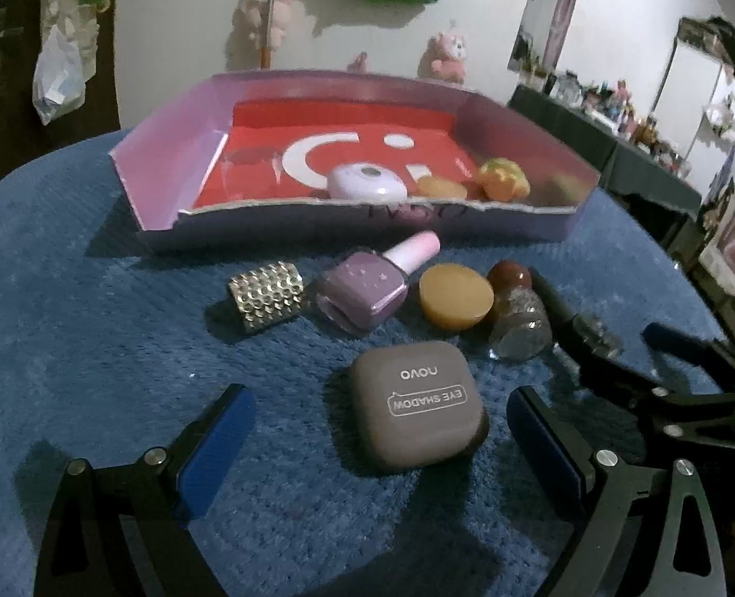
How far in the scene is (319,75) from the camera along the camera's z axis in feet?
0.920

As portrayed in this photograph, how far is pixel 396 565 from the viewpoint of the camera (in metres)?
0.081

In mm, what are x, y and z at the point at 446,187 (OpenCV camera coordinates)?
(57, -80, 218)

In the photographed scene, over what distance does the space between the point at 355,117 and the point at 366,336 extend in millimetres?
275

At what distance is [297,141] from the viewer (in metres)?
0.282

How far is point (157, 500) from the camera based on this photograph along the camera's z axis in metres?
0.049

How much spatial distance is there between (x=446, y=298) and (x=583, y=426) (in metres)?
0.097

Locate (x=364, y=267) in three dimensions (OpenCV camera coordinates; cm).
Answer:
(-0.2, -1.4, 14.9)

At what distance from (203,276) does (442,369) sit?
0.129 m

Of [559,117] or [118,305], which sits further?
[559,117]

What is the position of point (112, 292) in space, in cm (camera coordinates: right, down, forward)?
(-14.3, -0.3, 13.8)

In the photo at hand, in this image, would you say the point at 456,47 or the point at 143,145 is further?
the point at 456,47

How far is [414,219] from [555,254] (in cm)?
12.9

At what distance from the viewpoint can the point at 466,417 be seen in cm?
10.6

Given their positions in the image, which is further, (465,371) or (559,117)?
(559,117)

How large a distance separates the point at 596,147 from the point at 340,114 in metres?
1.080

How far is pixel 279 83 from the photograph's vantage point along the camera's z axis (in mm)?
277

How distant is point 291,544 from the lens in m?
0.083

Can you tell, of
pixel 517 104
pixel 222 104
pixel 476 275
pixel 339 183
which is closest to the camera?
pixel 476 275

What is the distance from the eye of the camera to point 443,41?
969 mm

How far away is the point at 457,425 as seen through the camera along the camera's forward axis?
0.104 metres

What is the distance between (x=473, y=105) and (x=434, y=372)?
1.154ft

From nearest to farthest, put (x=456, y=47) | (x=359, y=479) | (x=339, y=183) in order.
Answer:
(x=359, y=479)
(x=339, y=183)
(x=456, y=47)
